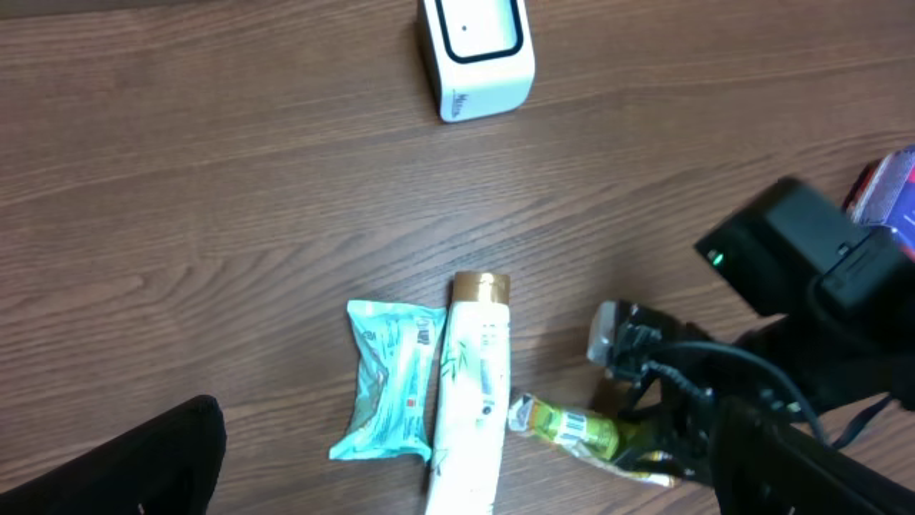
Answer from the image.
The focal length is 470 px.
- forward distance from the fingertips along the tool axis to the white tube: 0.21 m
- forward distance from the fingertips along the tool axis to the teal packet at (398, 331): 0.24 m
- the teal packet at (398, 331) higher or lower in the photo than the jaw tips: Higher
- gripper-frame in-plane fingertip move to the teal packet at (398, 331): Left: 0.05 m, down: 0.15 m
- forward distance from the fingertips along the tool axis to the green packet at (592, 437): 0.19 m
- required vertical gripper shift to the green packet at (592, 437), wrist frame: Down: 0.21 m
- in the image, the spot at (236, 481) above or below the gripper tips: Below
